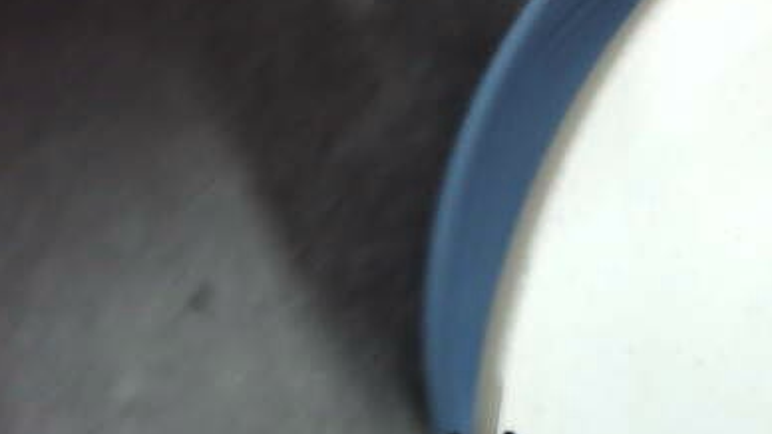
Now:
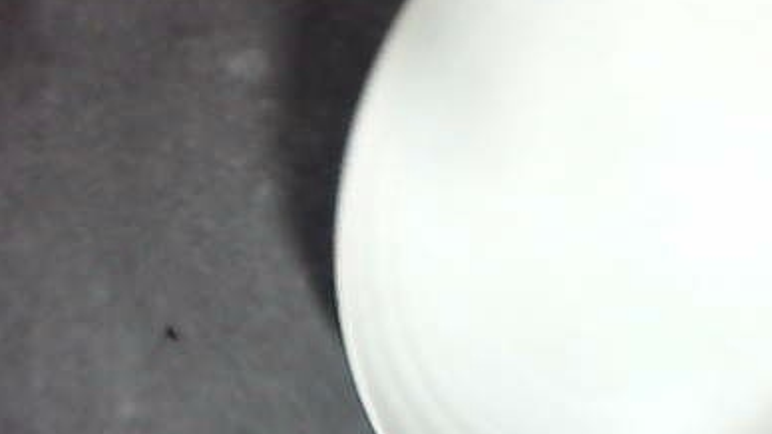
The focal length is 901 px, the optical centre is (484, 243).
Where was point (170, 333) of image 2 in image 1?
[196, 299]
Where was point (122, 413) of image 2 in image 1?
[118, 394]
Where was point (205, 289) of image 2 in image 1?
[254, 251]
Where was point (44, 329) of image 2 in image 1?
[49, 267]
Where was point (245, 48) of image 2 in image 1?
out of view
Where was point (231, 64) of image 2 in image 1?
out of view
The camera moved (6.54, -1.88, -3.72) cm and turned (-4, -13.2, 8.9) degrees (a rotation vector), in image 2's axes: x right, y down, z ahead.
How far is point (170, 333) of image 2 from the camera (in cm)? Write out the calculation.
Same point in image 1: (196, 299)
Lens distortion: small
With the camera's turn undone = (196, 299) rotated by (4, 13.2, -8.9) degrees = (419, 261)
Shift in x = 419 − 170 = 249 px
Pixels from centre = 419 − 484 = -65 px
Depth = (focal length × move right − pixels from centre × move ahead) ÷ shift = (901 × 6.54 − (-65) × (-3.72)) ÷ 249 = (5892.54 − 241.8) ÷ 249 = 5650.74 ÷ 249 = 22.7 cm
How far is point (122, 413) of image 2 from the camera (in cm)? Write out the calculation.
Same point in image 1: (118, 394)
Lens distortion: small
With the camera's turn undone = (118, 394) rotated by (4, 13.2, -8.9) degrees = (365, 358)
Shift in x = 365 − 122 = 243 px
Pixels from centre = 365 − 484 = -119 px
Depth = (focal length × move right − pixels from centre × move ahead) ÷ shift = (901 × 6.54 − (-119) × (-3.72)) ÷ 243 = (5892.54 − 442.68) ÷ 243 = 5449.86 ÷ 243 = 22.4 cm
